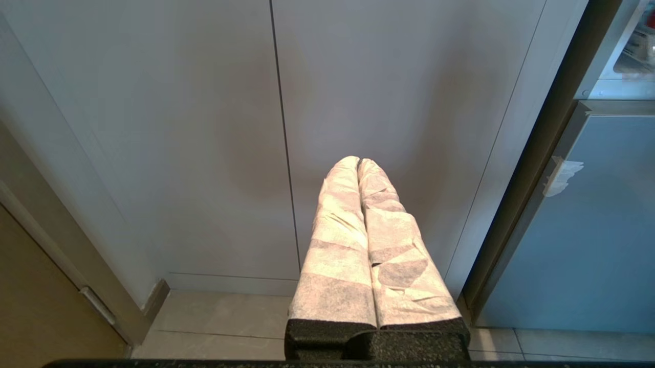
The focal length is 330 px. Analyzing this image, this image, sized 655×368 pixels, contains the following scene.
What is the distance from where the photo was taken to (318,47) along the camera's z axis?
0.617 m

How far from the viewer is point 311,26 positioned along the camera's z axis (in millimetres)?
594

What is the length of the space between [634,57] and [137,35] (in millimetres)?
896

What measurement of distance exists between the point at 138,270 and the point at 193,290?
0.226 m

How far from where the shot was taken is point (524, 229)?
780 millimetres

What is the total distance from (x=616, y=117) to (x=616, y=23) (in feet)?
0.503

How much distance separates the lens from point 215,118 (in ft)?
2.399

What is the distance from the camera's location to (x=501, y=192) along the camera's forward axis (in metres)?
0.815

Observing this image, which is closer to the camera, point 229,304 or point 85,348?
point 85,348

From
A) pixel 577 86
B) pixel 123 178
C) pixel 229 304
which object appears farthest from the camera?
pixel 229 304

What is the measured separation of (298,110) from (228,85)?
0.484 feet

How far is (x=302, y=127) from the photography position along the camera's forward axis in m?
0.733

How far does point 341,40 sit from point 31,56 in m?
0.600

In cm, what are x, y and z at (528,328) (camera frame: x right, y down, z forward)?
(67.2, 47.6, 109.0)

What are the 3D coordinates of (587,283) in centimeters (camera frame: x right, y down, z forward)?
(72.0, 27.2, 90.5)

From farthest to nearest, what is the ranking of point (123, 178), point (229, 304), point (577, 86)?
point (229, 304)
point (123, 178)
point (577, 86)

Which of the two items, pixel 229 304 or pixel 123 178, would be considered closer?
pixel 123 178

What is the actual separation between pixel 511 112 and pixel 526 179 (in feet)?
0.598

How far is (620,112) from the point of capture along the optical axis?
58.9cm

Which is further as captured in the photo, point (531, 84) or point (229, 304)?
point (229, 304)

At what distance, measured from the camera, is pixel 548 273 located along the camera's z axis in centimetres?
88.1

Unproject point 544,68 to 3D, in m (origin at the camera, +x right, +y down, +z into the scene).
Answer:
(0.407, -0.216, 0.617)

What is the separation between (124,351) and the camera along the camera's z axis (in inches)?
40.72
